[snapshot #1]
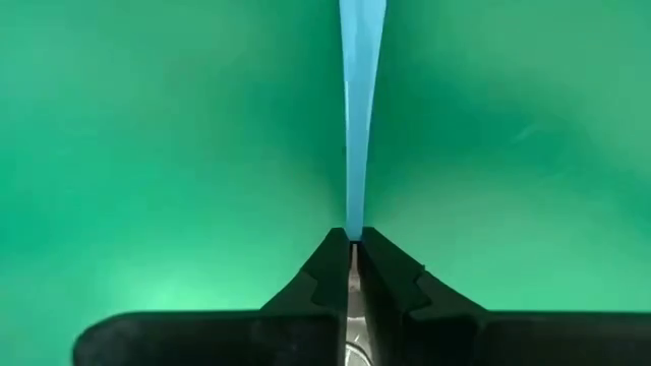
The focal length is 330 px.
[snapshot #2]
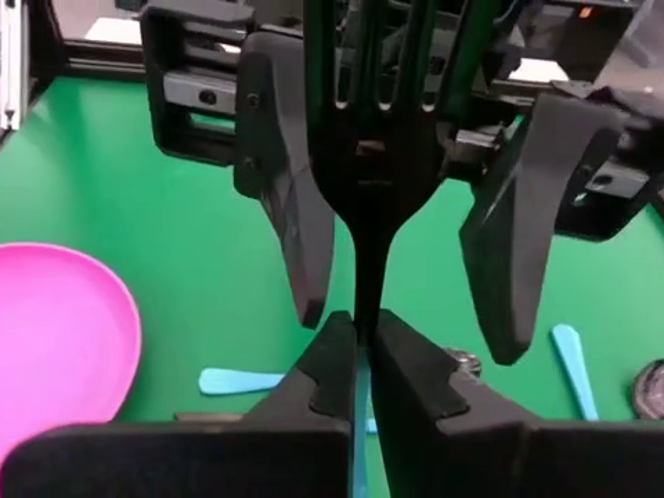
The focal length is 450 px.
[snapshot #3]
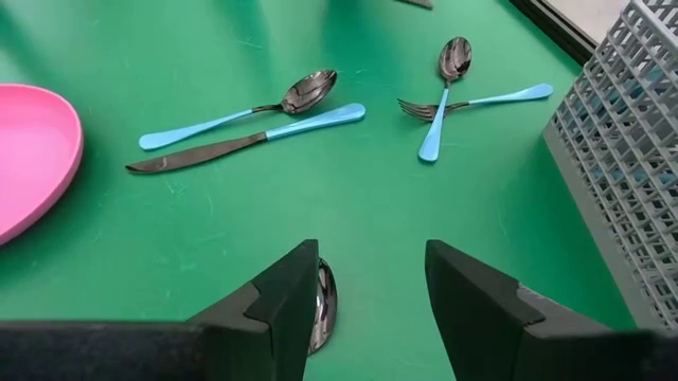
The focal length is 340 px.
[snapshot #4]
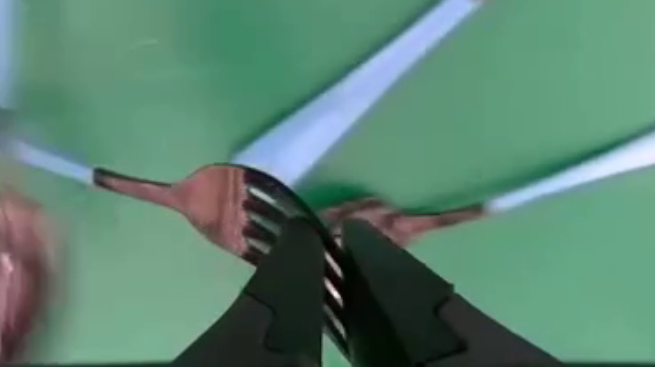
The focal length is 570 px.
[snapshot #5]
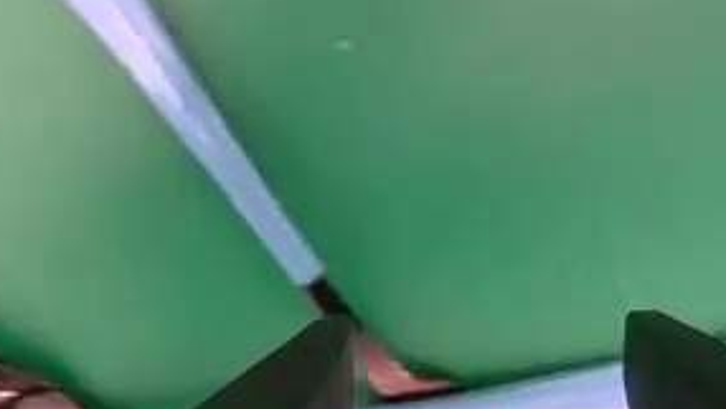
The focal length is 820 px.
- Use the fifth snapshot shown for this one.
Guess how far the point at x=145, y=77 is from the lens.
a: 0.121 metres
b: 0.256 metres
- a
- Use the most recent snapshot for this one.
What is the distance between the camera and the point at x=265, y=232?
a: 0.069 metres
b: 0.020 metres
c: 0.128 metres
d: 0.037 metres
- c
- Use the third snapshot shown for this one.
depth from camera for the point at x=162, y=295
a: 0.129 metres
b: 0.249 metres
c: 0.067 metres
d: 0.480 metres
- b
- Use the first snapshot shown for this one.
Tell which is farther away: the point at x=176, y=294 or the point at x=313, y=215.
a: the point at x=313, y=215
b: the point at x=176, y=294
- b
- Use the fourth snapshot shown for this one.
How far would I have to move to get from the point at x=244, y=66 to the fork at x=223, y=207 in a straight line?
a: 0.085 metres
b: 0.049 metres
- b
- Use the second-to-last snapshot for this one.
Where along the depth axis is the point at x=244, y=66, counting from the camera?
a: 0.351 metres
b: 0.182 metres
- b
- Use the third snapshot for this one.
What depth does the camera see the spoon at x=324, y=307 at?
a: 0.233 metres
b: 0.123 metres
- a
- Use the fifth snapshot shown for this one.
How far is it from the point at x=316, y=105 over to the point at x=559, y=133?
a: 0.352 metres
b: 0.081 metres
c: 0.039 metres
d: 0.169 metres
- c
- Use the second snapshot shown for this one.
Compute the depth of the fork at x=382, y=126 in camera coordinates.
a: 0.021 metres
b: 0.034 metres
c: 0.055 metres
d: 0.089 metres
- d
